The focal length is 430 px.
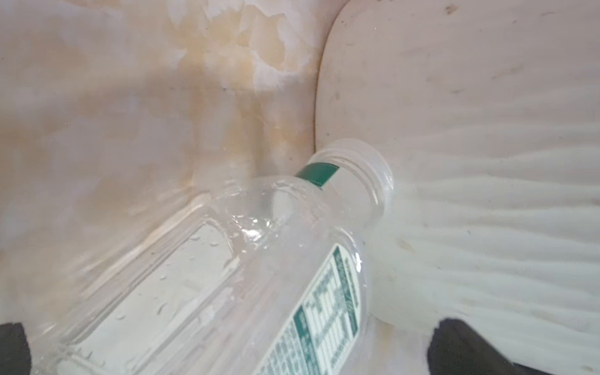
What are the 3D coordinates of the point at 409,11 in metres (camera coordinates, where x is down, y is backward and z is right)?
(-0.090, -0.229, 0.058)

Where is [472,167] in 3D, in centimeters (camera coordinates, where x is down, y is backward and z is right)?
(-1.0, -19.9, 7.1)

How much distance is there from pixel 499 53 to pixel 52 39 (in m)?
0.178

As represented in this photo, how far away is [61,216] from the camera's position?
0.410 feet

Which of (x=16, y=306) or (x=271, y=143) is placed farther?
(x=271, y=143)

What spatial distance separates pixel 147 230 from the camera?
0.152 meters

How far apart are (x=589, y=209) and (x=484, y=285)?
54mm

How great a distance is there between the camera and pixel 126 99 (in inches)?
5.62

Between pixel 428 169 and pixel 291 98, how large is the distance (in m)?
0.075

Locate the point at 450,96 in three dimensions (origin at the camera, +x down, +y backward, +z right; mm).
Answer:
(-40, -203, 66)

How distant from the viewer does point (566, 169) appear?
17.9 centimetres

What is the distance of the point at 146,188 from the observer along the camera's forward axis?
15.1 centimetres

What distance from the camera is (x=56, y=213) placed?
0.124m

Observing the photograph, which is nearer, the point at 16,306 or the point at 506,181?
the point at 16,306

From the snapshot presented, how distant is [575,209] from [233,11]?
15.5 cm

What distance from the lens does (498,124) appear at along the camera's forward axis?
0.191 meters

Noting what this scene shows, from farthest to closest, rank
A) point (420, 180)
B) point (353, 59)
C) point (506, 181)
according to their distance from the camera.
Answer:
point (353, 59) > point (420, 180) > point (506, 181)

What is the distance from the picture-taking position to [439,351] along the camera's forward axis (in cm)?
10.6

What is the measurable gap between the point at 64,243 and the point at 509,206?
0.170 m

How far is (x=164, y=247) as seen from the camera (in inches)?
5.88

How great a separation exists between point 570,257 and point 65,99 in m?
0.192

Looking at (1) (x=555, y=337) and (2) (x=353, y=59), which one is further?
(2) (x=353, y=59)

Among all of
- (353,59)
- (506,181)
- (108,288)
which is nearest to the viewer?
(108,288)
